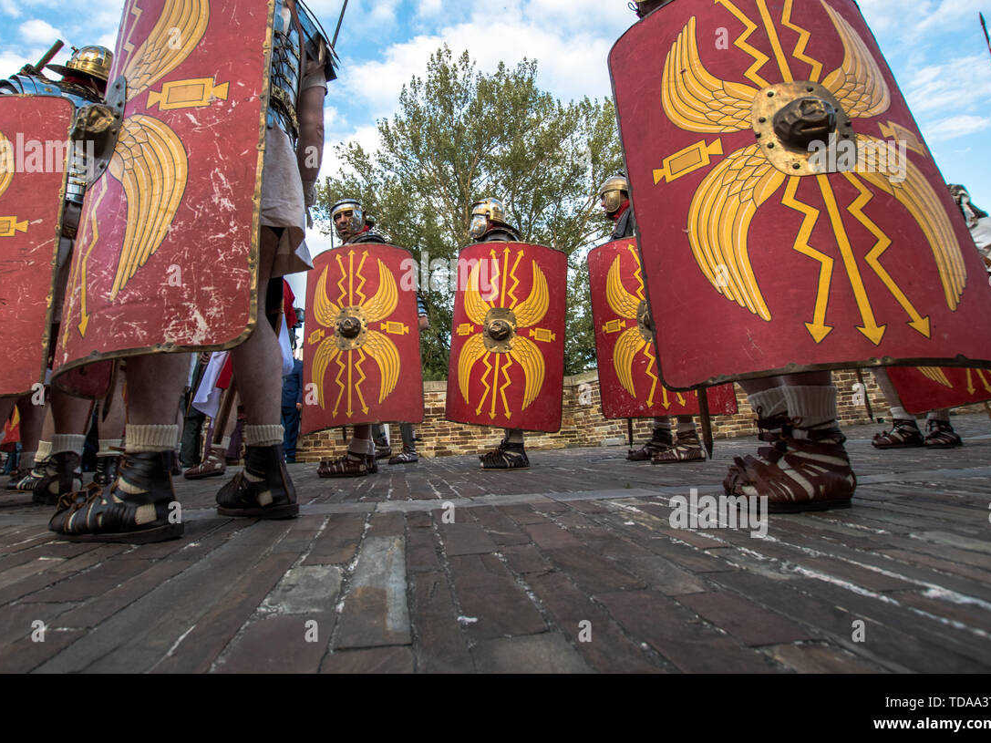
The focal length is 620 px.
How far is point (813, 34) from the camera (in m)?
1.274
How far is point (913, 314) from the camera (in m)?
1.113
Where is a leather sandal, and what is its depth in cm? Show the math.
Position in the image: (125, 505)
Opposite edges: (51, 530), (172, 487)
Span in the image = sqrt((172 - 51)^2 + (530 - 487)^2) = 128 px
Physical span: about 24.7 cm
Depth = focal length * physical span / span in the image = 620 * 24.7 / 128 = 119.6 cm
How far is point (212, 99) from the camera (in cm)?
124.9
